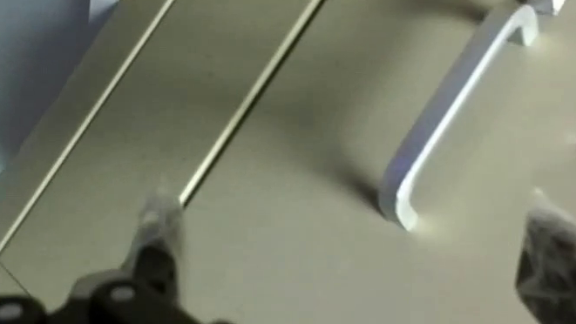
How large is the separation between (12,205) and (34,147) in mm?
36

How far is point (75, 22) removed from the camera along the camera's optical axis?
1.348 ft

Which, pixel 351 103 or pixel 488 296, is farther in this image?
pixel 351 103

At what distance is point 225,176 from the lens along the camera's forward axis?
1.001 ft

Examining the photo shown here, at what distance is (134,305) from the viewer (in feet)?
0.358

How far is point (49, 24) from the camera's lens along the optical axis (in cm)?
43.5

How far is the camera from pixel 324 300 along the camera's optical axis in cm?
26.5

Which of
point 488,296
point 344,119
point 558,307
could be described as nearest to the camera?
point 558,307

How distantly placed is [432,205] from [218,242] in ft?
0.318

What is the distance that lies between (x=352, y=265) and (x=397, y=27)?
0.368ft

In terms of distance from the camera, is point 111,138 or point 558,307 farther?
point 111,138

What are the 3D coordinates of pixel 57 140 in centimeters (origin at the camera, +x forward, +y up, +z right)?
(35.4, 1.2, -13.2)

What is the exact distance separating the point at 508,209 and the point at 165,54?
19.5 cm

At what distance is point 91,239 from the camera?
31.8 centimetres

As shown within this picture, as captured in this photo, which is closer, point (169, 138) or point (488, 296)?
point (488, 296)

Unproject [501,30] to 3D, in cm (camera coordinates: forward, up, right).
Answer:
(24.7, 4.8, 7.8)

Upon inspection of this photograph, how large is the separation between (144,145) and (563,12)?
0.200m

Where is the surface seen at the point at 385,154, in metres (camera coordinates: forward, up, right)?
(0.279, 0.003, 0.041)

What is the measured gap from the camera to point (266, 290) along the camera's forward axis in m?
0.276

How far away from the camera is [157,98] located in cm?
33.8

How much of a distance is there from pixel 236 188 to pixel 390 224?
2.97 inches

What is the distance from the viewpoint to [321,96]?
302 mm

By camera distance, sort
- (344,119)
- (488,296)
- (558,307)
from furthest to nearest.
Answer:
(344,119), (488,296), (558,307)
